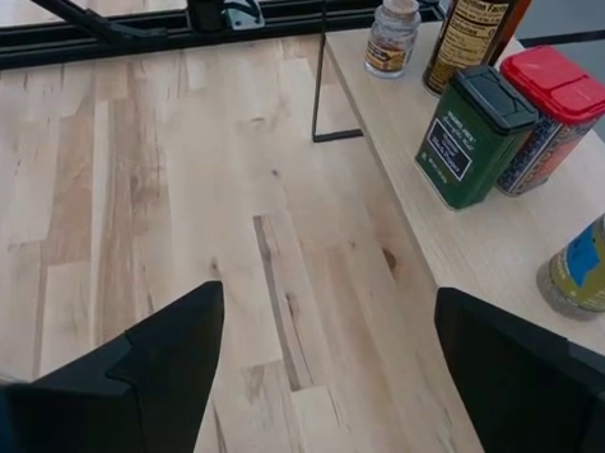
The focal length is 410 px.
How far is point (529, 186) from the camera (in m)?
0.313
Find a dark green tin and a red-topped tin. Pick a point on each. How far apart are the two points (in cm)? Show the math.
Dark green tin: at (485, 118), depth ≈ 24.8 cm
Red-topped tin: at (567, 94), depth ≈ 25.7 cm
Difference across the image ≈ 5.9 cm
Depth difference = 25.7 - 24.8 = 0.9 cm
Total distance = sqrt(difference across the image^2 + depth difference^2) = sqrt(5.9^2 + 0.9^2) = 6.0 cm
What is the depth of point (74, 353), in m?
0.388
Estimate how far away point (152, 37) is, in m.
0.613
